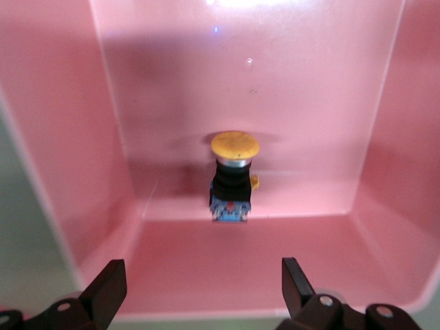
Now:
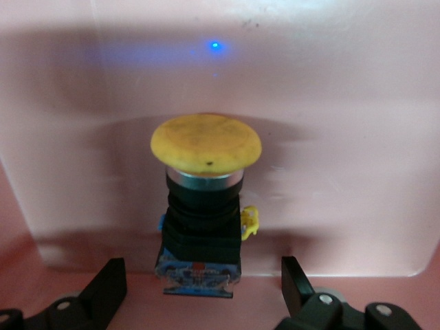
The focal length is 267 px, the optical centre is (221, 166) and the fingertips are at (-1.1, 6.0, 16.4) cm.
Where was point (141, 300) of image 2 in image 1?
[201, 226]
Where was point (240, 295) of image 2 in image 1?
[249, 225]
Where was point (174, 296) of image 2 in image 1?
[218, 224]
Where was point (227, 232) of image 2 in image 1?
[244, 186]
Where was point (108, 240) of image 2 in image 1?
[178, 198]
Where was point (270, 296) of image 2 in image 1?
[265, 226]
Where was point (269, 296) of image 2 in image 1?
[264, 226]
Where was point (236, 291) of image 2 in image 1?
[248, 221]
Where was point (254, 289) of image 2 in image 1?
[256, 223]
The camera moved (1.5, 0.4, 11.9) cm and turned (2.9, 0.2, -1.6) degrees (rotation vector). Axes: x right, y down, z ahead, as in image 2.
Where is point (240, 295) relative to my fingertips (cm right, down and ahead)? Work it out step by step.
In image 1: (249, 225)
Lens distortion: small
Corrected for the turn = (249, 225) rotated by (-2.9, -0.2, 1.6) degrees = (247, 240)
Shift in y = 240 − 295 = -55 px
Pixels from centre = 240 − 166 = 74 px
Depth = (focal length × move down − pixels from centre × move ahead) / shift = (267 × 0.4 − 74 × 11.9) / (-55) = (106.8 − 880.6) / (-55) = -773.8 / (-55) = 14.1 cm
Right of the camera = (x − centre x) × depth / focal length = (240 − 221) × 14.1 / 267 = 1.0 cm
Down from the camera = (y − centre y) × depth / focal length = (295 − 166) × 14.1 / 267 = 6.8 cm
Offset = (right, down, depth) − fingertips = (1.0, 6.8, 14.1) − (-1.1, 6.0, 16.4) = (2.1, 0.8, -2.3) cm
Would closing now pinch that exact spot? maybe
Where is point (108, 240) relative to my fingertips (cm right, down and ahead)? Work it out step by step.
In image 1: (178, 198)
Lens distortion: small
Corrected for the turn = (178, 198) rotated by (-2.9, -0.2, 1.6) degrees = (176, 211)
Shift in x = 176 − 108 = 68 px
Pixels from centre = 176 − 221 = -45 px
Depth = (focal length × move right − pixels from centre × move ahead) / shift = (267 × 1.5 − (-45) × 11.9) / 68 = (400.5 − (-535.5)) / 68 = 936 / 68 = 13.8 cm
Right of the camera = (x − centre x) × depth / focal length = (108 − 221) × 13.8 / 267 = -5.8 cm
Down from the camera = (y − centre y) × depth / focal length = (240 − 166) × 13.8 / 267 = 3.8 cm
Offset = (right, down, depth) − fingertips = (-5.8, 3.8, 13.8) − (-1.1, 6.0, 16.4) = (-4.7, -2.2, -2.6) cm
Would closing now pinch that exact spot? no
